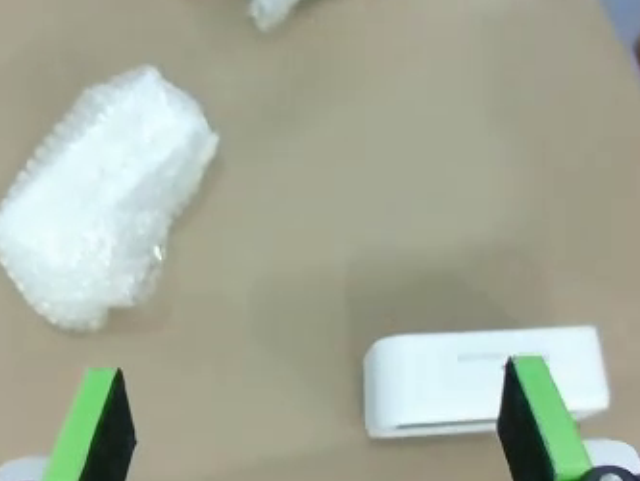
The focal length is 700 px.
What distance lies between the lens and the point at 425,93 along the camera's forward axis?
0.51m

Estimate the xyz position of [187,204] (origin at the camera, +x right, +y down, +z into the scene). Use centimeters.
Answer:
(-8.8, -2.3, 46.1)

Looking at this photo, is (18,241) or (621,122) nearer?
(18,241)

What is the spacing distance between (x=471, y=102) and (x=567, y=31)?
121mm

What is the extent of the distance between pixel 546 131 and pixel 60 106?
36.0 centimetres

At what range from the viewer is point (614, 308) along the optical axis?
0.46m

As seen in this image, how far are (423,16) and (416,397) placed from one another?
1.023 feet

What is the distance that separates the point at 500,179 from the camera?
488mm

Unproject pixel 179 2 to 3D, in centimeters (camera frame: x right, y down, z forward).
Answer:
(-10.9, -18.3, 51.7)

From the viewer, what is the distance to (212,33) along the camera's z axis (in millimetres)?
509

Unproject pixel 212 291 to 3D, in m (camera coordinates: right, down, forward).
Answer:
(-0.068, 0.033, 0.444)

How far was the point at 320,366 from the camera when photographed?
0.43 m

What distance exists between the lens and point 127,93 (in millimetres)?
397

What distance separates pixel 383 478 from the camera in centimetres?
41.2

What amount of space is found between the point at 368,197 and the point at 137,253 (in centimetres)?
16.6

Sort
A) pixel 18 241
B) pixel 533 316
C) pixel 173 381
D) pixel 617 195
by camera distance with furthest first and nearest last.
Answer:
pixel 617 195, pixel 533 316, pixel 173 381, pixel 18 241

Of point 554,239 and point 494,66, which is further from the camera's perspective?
point 494,66

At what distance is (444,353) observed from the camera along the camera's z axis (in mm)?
369

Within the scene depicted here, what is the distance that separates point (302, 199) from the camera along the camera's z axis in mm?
470

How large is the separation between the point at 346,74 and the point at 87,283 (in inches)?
9.80

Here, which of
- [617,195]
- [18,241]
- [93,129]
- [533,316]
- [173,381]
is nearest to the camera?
[18,241]

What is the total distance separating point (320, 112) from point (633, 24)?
1644mm

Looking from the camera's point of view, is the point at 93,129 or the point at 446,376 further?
the point at 93,129
